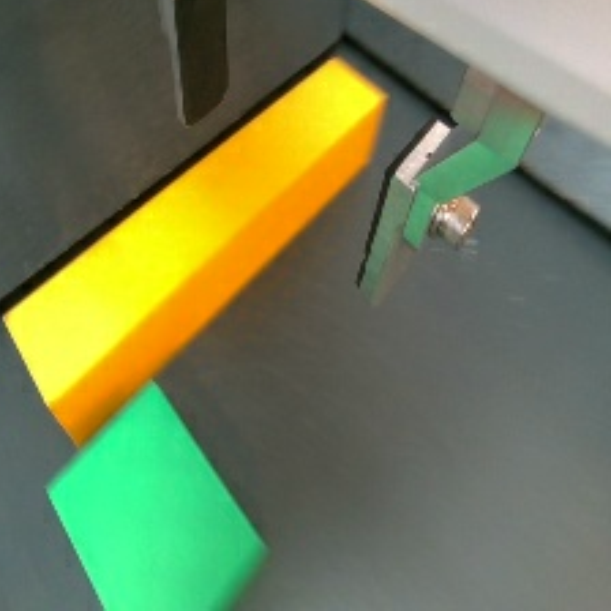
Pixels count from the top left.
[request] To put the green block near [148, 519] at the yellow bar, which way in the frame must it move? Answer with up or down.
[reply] Up.
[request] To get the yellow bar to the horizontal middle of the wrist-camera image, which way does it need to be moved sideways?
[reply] Right.
